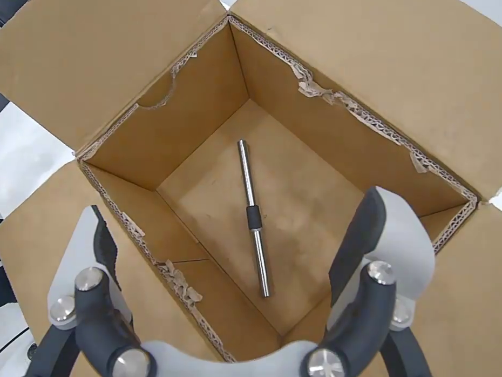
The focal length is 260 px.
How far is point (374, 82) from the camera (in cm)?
23.2
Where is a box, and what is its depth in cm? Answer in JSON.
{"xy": [353, 77], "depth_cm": 23.8}
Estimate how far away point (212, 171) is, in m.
0.42
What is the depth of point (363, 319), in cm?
7.0
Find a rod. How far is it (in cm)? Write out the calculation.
Location: (255, 221)
Opposite edges: (243, 139), (265, 297)
Size in the image = sqrt((265 - 243)**2 + (297 - 139)**2) = 160 px
Actual size ~ 22.8 cm
Distance from the camera = focal length * actual size / size in the image = 260 * 22.8 / 160 = 37.0 cm
